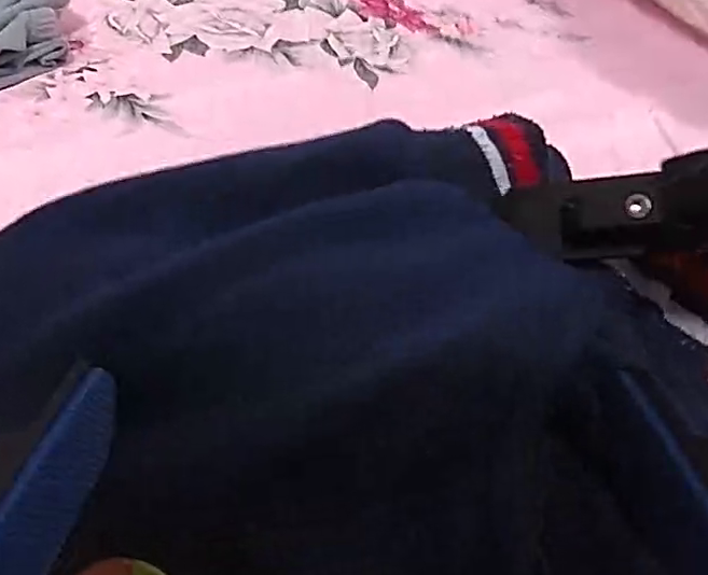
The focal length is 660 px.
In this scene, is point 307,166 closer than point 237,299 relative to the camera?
No

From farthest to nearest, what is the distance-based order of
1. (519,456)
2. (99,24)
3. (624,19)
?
(624,19)
(99,24)
(519,456)

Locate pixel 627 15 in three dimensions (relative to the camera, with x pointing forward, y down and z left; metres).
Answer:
(0.599, -0.272, -0.284)

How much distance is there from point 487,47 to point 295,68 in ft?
0.569

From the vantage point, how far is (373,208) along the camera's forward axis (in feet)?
0.453

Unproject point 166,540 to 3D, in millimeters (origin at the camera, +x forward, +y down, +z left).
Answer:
(110, 46, 33)

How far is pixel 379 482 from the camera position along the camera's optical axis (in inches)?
4.26

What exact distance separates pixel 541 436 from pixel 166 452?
0.215 feet

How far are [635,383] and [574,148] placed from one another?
30.8cm

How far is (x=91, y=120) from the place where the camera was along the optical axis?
0.328 m

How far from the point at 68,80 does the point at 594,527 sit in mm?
361

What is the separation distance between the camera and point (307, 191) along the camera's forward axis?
0.508 ft

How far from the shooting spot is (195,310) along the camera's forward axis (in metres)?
0.123

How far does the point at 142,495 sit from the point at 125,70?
32.2cm

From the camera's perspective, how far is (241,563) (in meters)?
0.107

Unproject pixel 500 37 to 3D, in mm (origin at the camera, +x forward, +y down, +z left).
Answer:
(511, -205, -122)

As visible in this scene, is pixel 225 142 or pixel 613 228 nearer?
pixel 613 228

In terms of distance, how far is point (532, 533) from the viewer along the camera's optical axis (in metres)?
0.103

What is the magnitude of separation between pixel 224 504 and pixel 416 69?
0.370m

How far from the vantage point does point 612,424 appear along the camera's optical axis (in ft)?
0.347

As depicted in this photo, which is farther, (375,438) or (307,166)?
(307,166)

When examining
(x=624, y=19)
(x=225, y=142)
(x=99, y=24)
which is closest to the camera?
(x=225, y=142)

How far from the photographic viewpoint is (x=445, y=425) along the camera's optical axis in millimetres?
108
